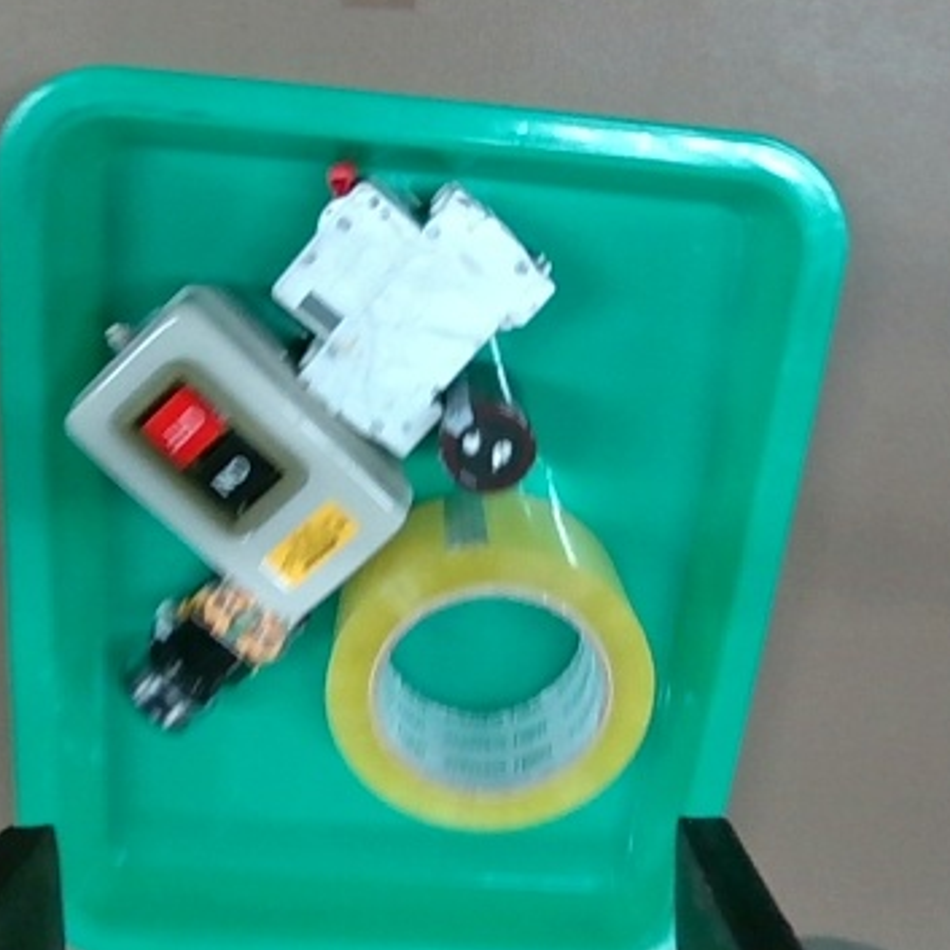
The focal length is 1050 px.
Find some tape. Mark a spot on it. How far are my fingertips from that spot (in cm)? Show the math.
Where the fingertips would meet: at (373, 841), depth ≈ 16.4 cm
Tape: at (475, 771), depth ≈ 37.4 cm
Forward = object depth − fingertip depth = 37.4 − 16.4 = 21.0 cm
Right of the fingertips ≈ 2.3 cm
Down from the fingertips ≈ 5.4 cm
Total distance = √(forward² + right² + down²) = √(21.0² + 2.3² + 5.4²) = 21.8 cm
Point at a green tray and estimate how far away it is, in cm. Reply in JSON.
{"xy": [224, 841], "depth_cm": 42.6}
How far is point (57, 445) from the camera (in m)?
0.34
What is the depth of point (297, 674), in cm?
40.1
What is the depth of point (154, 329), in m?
0.30
